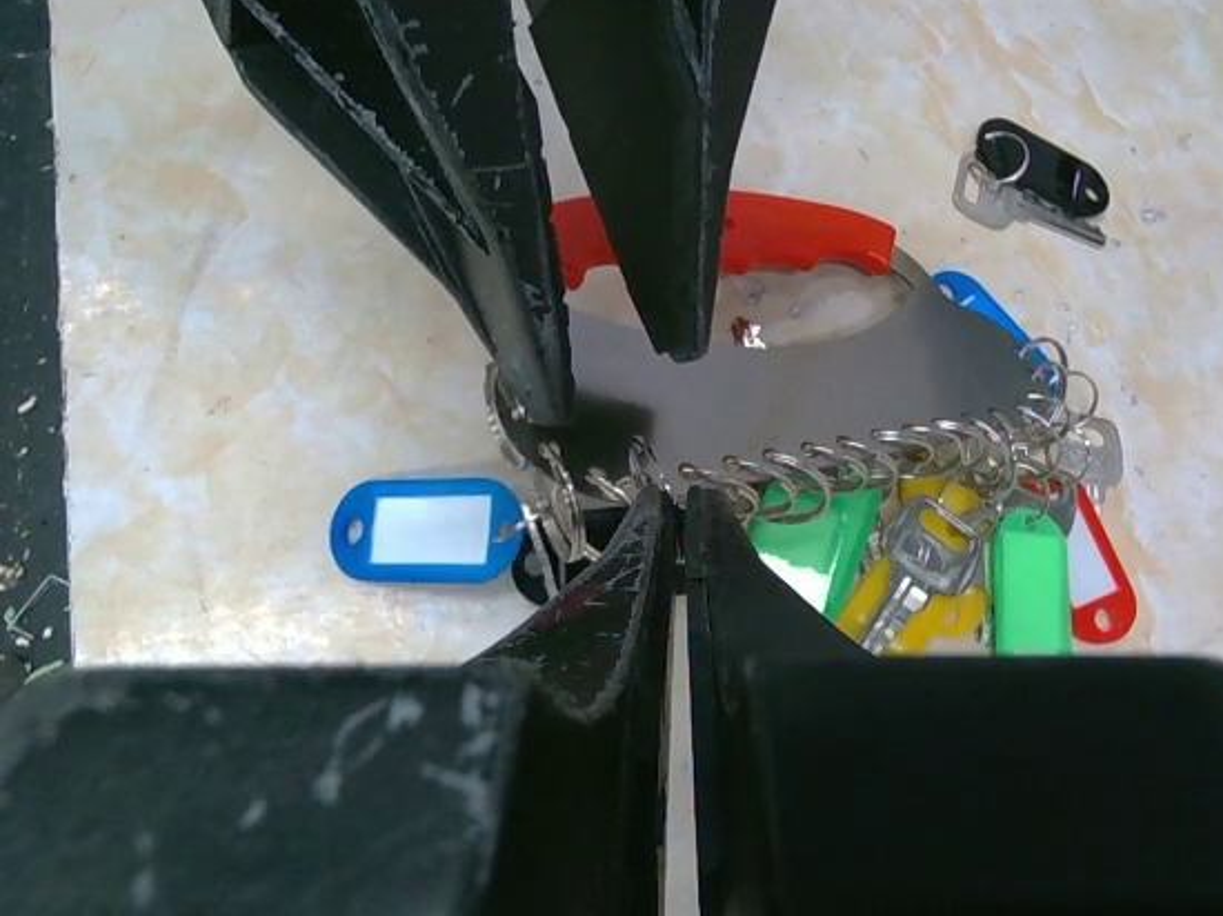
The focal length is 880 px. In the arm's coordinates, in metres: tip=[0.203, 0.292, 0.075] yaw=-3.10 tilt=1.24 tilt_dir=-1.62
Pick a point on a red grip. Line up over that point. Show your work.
Red grip: at (772, 232)
Where the gripper would land: (620, 567)
Offset right in the picture ≈ 0.036 m
Offset up in the picture ≈ 0.091 m
Picture right, in the arm's axes = (cos(yaw), sin(yaw)) = (cos(-3.10), sin(-3.10)) = (-0.999, -0.042)
Picture up, in the arm's axes = (-sin(yaw), cos(yaw)) = (0.042, -0.999)
Move = offset right × picture right + offset up × picture up = 0.036 × (-0.999, -0.042) + 0.091 × (0.042, -0.999) = (-0.032, -0.092) m
Target = tip + move = (0.203, 0.292) + (-0.032, -0.092) = (0.171, 0.200) m
Length of the move = √((-0.032)² + (-0.092)²) = 0.097 m
Lined up to begin with (within 0.02 m)? 0.097 ≥ 0.02, so no
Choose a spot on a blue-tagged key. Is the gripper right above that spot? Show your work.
Blue-tagged key: at (396, 528)
Where the gripper would land: (620, 567)
Offset right in the picture ≈ -0.051 m
Offset up in the picture ≈ 0.004 m
Picture right, in the arm's axes = (cos(yaw), sin(yaw)) = (cos(-3.10), sin(-3.10)) = (-0.999, -0.042)
Picture up, in the arm's axes = (-sin(yaw), cos(yaw)) = (0.042, -0.999)
Move = offset right × picture right + offset up × picture up = -0.051 × (-0.999, -0.042) + 0.004 × (0.042, -0.999) = (0.051, -0.002) m
Target = tip + move = (0.203, 0.292) + (0.051, -0.002) = (0.254, 0.290) m
Length of the move = √(0.051² + (-0.002)²) = 0.051 m
Lined up (within 0.02 m)? 0.051 ≥ 0.02, so no
